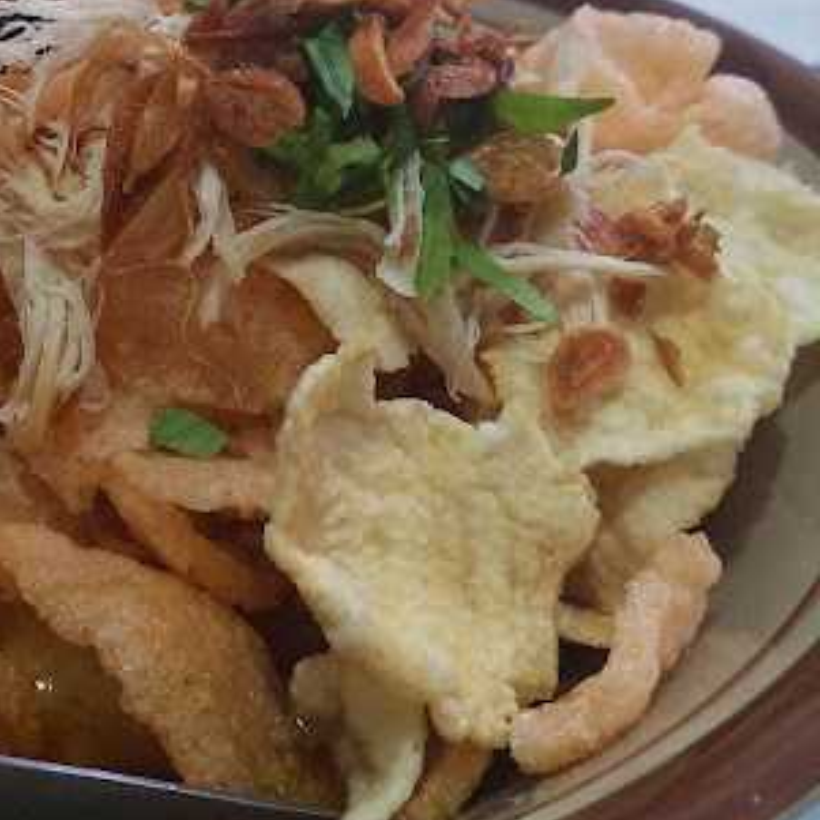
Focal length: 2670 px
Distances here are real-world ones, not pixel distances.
The estimated distance from point (657, 363) to point (53, 292) is three inches.
The direct distance between point (17, 162) and the chopped green onion @ (437, 232) works out to two inches.
The distance from the camera to the chopped green onion @ (437, 232) is fourteen inches.
